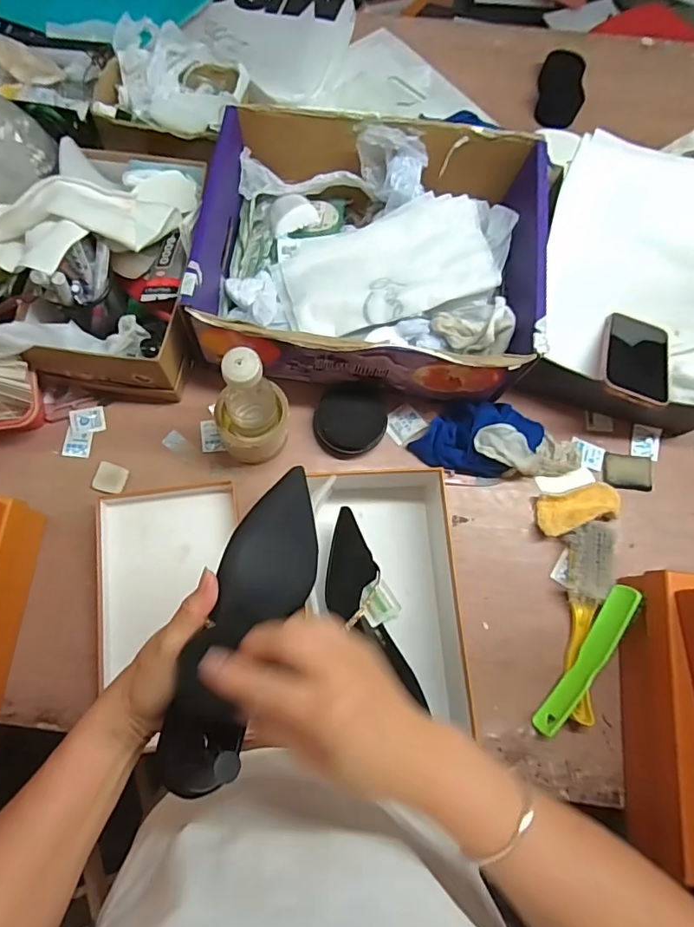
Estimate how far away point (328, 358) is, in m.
0.57
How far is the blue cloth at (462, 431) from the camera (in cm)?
63.1
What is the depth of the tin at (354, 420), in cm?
64.3
